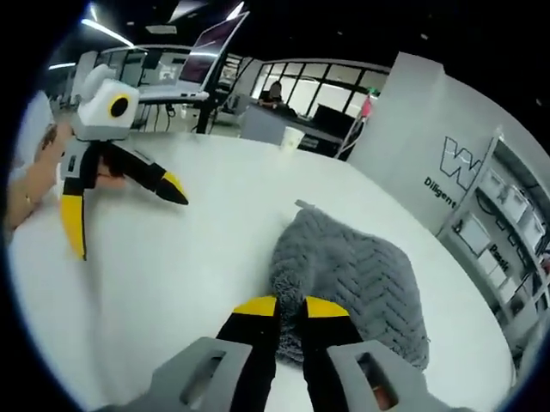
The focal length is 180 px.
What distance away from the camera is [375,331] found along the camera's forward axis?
4.72 inches

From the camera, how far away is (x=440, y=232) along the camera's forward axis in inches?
64.58

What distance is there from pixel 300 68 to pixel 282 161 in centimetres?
522.0

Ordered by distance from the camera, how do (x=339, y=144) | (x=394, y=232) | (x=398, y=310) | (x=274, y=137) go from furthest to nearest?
(x=339, y=144)
(x=274, y=137)
(x=394, y=232)
(x=398, y=310)

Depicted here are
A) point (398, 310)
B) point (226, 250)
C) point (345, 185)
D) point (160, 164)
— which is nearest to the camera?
point (398, 310)

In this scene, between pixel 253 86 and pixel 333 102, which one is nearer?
pixel 333 102

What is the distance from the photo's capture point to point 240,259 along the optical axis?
194 millimetres

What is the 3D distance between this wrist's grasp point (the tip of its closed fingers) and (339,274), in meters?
0.05

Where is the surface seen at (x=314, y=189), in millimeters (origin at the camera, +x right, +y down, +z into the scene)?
(72, -61, 434)

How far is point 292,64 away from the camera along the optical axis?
4.07 m

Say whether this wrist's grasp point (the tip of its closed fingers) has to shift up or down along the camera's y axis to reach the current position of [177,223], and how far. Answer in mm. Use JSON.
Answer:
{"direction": "up", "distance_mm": 44}

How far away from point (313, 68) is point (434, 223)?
4463 millimetres

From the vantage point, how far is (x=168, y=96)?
27.0 centimetres

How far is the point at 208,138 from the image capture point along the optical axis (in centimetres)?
46.8

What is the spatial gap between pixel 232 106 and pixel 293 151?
544.8cm

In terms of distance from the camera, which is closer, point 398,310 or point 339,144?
point 398,310

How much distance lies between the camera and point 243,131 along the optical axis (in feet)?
8.64

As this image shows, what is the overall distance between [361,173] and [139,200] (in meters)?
0.89

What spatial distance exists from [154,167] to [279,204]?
0.21 meters

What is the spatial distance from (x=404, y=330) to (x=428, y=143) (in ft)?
8.29

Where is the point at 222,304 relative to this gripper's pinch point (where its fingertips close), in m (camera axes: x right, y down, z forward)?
(-0.069, 0.026, 0.016)

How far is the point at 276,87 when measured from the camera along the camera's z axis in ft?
8.27

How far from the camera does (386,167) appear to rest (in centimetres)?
216.7

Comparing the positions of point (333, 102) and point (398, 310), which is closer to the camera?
point (398, 310)

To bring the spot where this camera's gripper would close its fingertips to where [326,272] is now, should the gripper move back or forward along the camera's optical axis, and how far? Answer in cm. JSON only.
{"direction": "forward", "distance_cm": 3.5}

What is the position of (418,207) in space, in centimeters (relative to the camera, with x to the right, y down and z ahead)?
(173.1, -9.1, 191.5)

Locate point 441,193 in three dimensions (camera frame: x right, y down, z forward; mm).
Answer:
(1944, -259, 1638)
